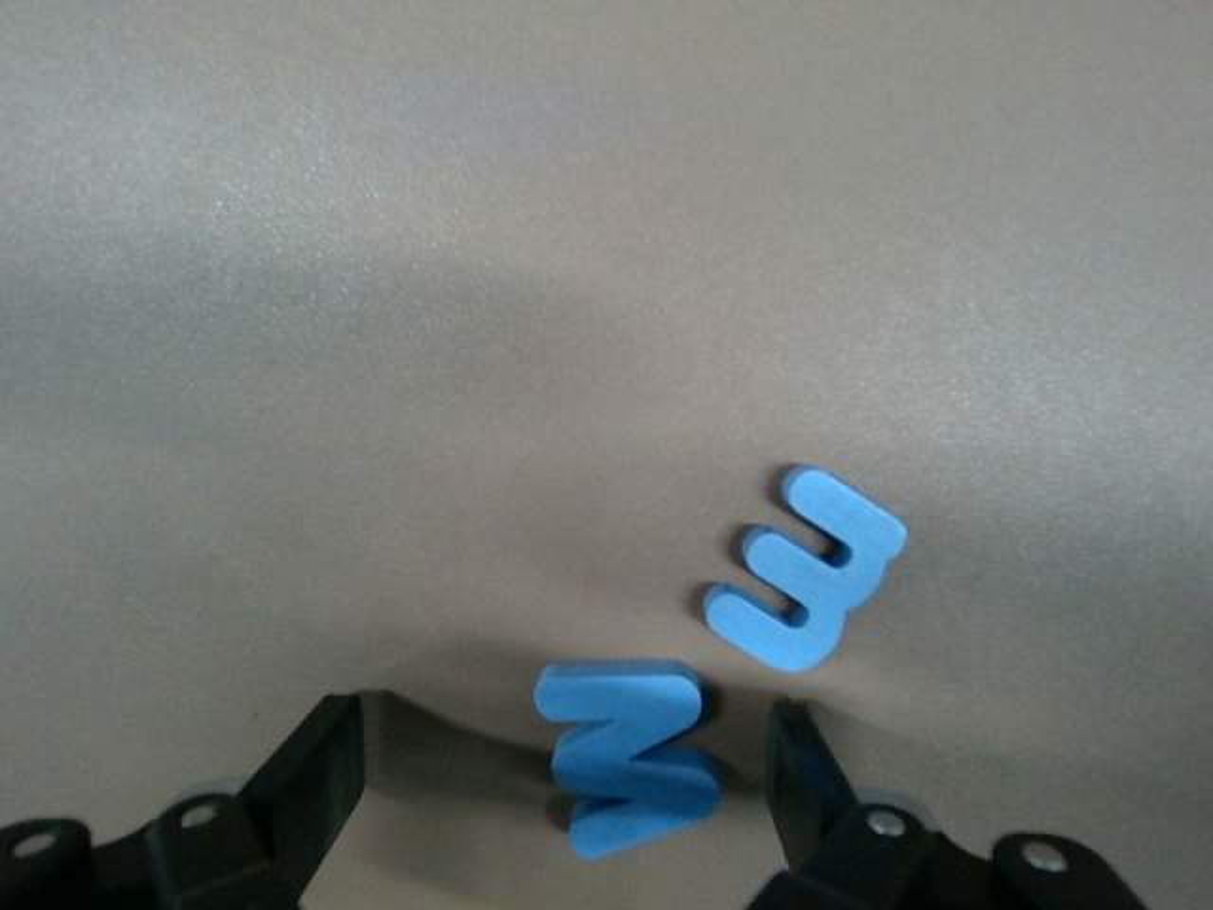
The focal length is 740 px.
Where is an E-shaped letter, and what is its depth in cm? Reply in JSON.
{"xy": [806, 571], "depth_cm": 13.6}
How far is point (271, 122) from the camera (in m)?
0.14
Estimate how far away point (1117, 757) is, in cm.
14.6
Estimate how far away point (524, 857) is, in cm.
15.3
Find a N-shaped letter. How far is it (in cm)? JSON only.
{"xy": [630, 753], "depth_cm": 14.3}
